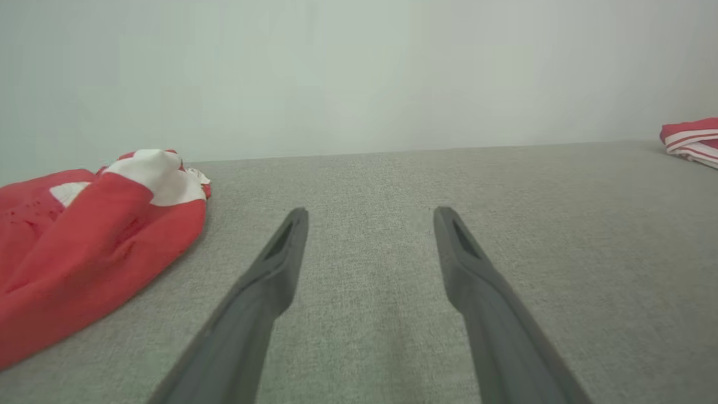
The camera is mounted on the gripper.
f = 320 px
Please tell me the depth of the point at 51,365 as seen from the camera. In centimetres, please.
14.0 cm

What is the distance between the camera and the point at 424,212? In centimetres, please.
23.0 cm

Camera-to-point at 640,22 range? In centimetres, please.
45.7 cm

